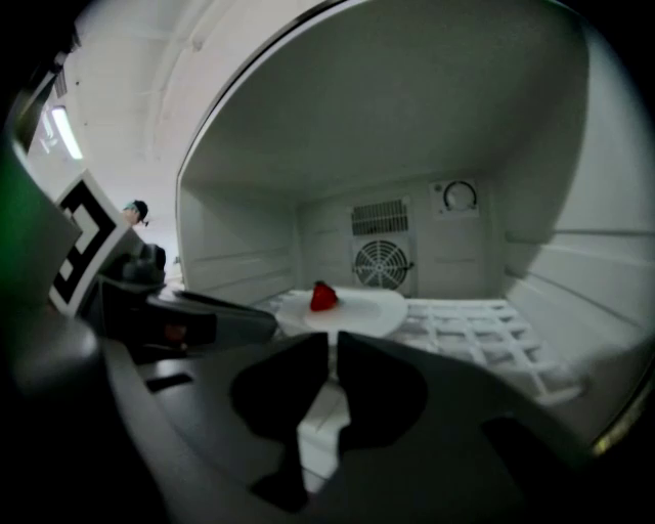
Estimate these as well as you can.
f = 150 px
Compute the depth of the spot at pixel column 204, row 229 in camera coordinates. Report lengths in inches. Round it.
6 inches
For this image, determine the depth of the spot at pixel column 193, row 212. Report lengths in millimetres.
152 millimetres
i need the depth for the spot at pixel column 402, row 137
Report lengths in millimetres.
111 millimetres
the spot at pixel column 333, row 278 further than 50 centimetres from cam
No
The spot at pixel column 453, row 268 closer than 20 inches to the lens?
Yes
